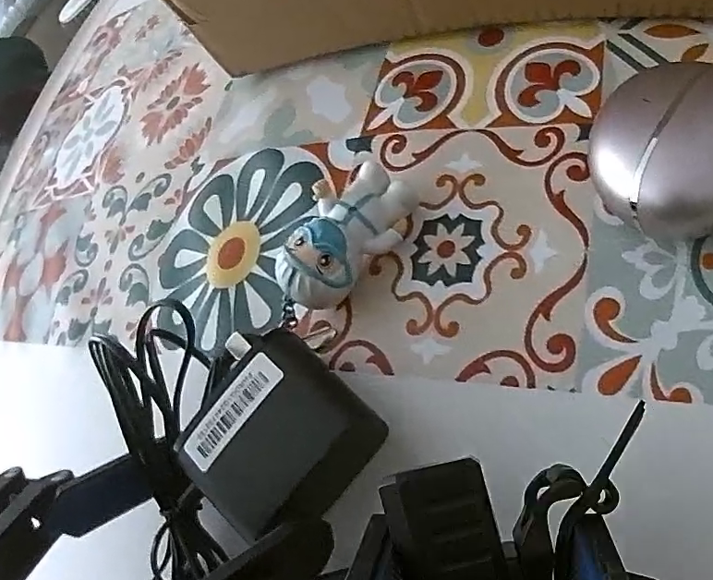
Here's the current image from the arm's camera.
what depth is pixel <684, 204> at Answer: 5.1 in.
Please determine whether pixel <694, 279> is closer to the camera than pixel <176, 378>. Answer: Yes.
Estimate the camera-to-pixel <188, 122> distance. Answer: 11.3 in.
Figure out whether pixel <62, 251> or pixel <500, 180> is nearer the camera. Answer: Pixel <500, 180>.
